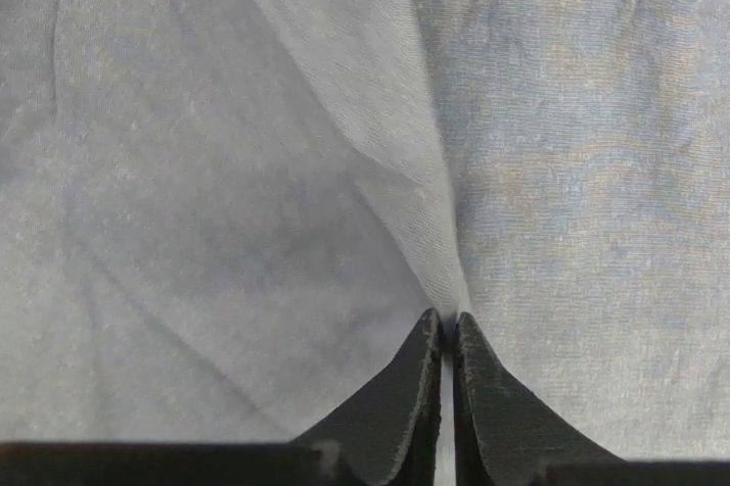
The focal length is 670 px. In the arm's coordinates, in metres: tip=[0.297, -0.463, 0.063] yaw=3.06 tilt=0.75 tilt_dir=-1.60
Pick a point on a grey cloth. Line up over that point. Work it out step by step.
Grey cloth: pixel (709, 151)
Going straight down, the gripper lands at: (455, 298)
Gap right in the image ≈ 0.071 m
Gap up in the image ≈ 0.043 m
Image right, in the arm's axes = (cos(yaw), sin(yaw)) = (cos(3.06), sin(3.06)) = (-0.997, 0.082)
Image up, in the arm's axes = (-sin(yaw), cos(yaw)) = (-0.082, -0.997)
Move = gap right * image right + gap up * image up = 0.071 * (-0.997, 0.082) + 0.043 * (-0.082, -0.997) = (-0.074, -0.037) m
Target = tip + move = (0.297, -0.463) + (-0.074, -0.037) = (0.223, -0.500) m
Length of the move = sqrt((-0.074)^2 + (-0.037)^2) = 0.083 m
Already lined up (within 0.02 m)? 0.083 >= 0.02, so no
